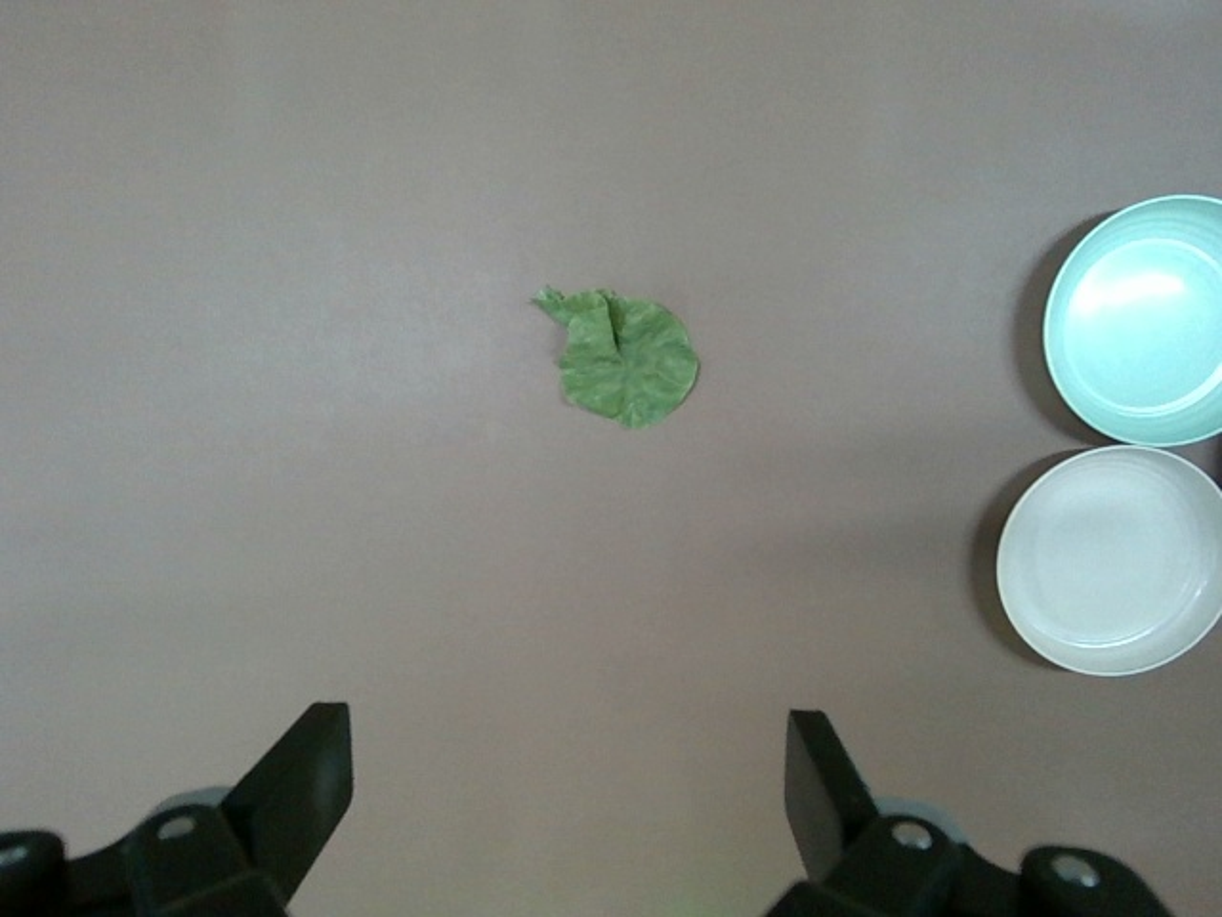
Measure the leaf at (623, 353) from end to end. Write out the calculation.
Actual size ≈ 11.8 cm
Endpoints: (603, 290), (646, 425)
Size in pixels = √((646 − 603)² + (425 − 290)²) = 142 px
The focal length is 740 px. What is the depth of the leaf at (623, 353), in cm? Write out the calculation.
Depth = focal length × actual size / size in pixels = 740 × 11.8 / 142 = 61.5 cm
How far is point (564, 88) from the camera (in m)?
0.605
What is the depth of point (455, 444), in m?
0.645
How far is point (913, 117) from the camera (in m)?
0.598
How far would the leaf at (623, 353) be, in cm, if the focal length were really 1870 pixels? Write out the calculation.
Depth = focal length × actual size / size in pixels = 1870 × 11.8 / 142 = 155.4 cm
